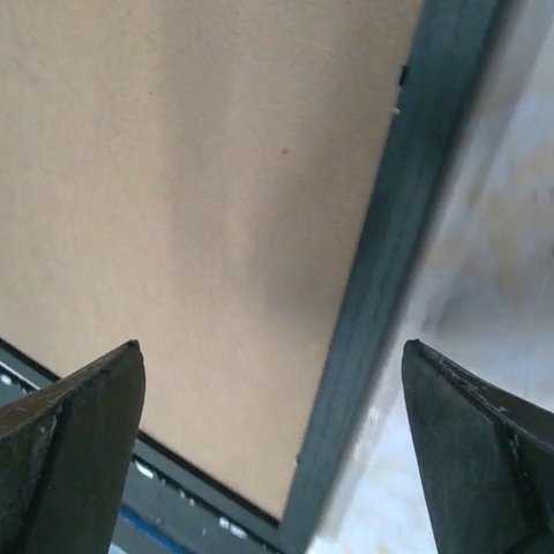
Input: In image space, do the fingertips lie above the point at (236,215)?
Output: No.
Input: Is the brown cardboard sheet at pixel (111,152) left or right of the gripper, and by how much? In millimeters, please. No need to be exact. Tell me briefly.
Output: My estimate is 61 millimeters to the left.
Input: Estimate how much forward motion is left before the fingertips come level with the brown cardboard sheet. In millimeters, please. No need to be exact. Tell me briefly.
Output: It's 75 millimeters.
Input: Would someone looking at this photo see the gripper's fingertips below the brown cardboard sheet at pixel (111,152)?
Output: Yes.
